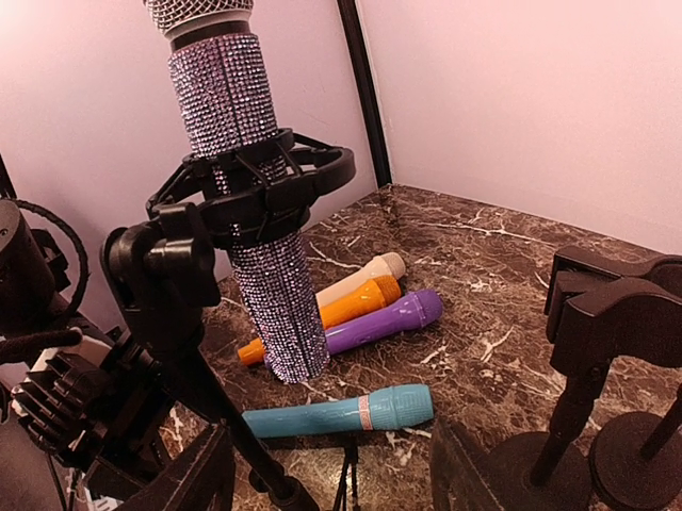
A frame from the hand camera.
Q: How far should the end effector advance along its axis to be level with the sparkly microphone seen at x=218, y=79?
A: Approximately 3.2 inches
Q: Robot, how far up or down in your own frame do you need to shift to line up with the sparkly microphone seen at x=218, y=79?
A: Up 3.7 inches
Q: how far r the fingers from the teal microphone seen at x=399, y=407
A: Approximately 9.9 inches
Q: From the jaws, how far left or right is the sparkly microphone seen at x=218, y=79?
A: Left 1.7 inches
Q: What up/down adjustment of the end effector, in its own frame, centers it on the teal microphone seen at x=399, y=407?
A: Down 7.1 inches
